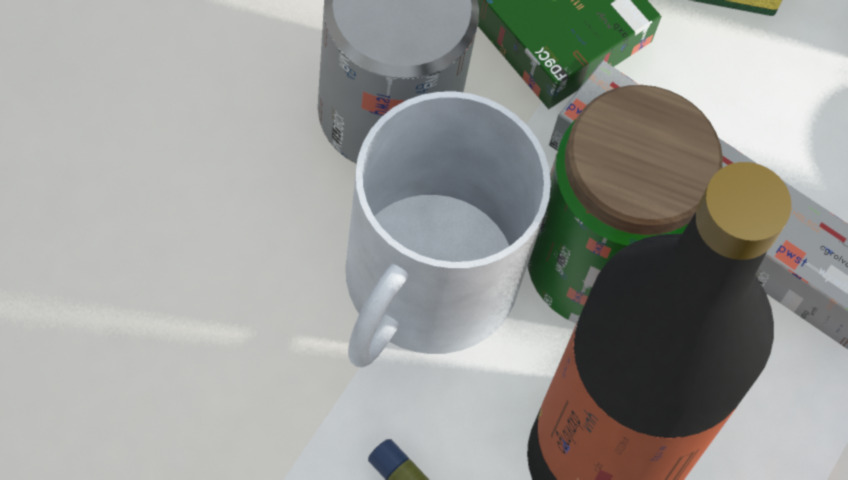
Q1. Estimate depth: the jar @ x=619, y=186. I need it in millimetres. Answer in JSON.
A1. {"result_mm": 844}

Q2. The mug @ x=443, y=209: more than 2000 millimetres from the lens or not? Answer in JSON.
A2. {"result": false}

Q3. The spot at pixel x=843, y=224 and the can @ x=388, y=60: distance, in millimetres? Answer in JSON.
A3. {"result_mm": 249}

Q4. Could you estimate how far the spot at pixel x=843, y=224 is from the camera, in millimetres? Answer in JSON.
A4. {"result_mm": 950}

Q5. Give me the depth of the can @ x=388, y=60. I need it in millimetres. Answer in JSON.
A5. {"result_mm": 883}

